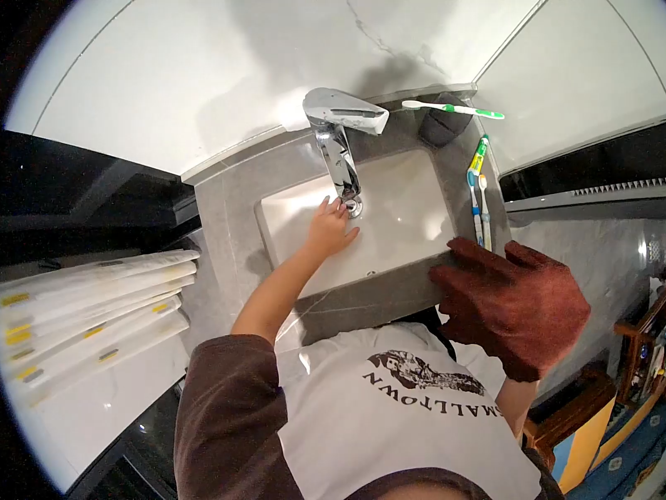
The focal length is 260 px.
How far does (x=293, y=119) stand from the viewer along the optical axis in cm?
38.3

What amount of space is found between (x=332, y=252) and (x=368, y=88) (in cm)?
30.0

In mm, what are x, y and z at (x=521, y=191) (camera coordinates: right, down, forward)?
(373, -124, 401)

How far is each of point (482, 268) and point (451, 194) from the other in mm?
188

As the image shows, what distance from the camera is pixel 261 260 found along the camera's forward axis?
18.62 inches

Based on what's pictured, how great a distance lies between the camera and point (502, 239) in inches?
16.98

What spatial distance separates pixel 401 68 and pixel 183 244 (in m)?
1.427

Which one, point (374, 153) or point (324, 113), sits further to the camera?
point (374, 153)

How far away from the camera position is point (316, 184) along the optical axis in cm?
54.8

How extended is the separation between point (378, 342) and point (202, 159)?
0.459m

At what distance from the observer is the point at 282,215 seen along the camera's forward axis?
545 millimetres

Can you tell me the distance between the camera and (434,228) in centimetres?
50.1

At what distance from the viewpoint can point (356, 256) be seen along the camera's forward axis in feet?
1.801

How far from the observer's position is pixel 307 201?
0.551 m

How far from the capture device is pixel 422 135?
0.430m

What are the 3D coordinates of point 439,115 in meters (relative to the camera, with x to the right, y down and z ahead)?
(0.197, -0.265, 0.417)

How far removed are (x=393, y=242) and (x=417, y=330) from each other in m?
0.192

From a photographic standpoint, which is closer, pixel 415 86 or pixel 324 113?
pixel 324 113

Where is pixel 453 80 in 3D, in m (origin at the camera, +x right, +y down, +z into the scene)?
(0.207, -0.318, 0.356)

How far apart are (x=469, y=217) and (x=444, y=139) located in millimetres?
160
